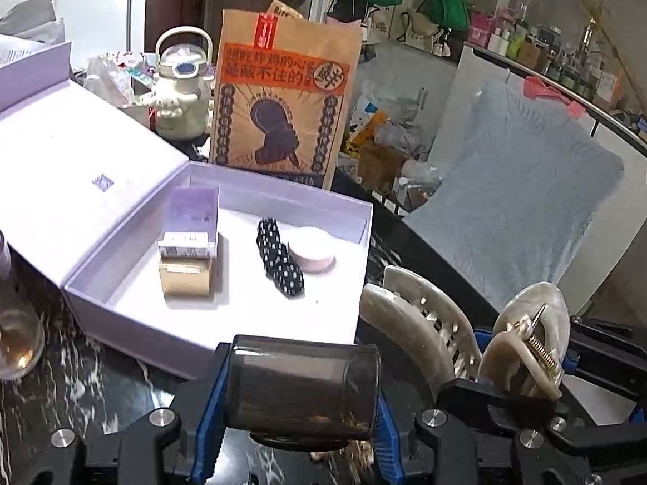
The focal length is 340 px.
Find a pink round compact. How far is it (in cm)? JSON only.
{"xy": [311, 251], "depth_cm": 34.1}
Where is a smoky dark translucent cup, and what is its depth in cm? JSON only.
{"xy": [301, 380], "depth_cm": 9.1}
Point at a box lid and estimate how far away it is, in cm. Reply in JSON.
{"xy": [62, 177], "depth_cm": 26.4}
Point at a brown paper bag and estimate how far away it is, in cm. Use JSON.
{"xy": [285, 99], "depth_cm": 34.5}
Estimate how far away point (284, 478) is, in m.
0.20
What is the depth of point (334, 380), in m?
0.09
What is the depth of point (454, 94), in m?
1.47
